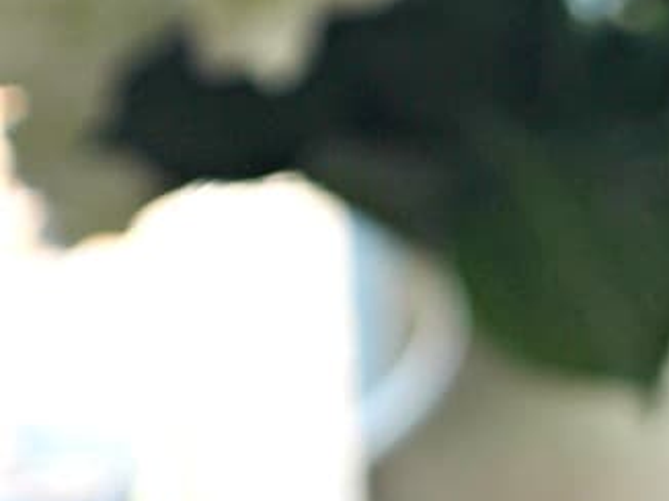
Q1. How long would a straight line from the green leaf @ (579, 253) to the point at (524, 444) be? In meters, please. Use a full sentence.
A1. The green leaf @ (579, 253) and the point at (524, 444) sit about 0.07 m from each other.

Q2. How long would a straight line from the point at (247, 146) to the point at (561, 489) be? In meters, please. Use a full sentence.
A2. The point at (247, 146) and the point at (561, 489) sit about 0.16 m from each other.

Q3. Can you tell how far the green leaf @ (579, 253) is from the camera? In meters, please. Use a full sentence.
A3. Looking through the camera, the green leaf @ (579, 253) is about 1.20 m away.

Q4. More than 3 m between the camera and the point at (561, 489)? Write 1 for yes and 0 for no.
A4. 0

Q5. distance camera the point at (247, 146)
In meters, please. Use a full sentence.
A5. Along the camera's viewing axis, the point at (247, 146) is 1.22 m out.

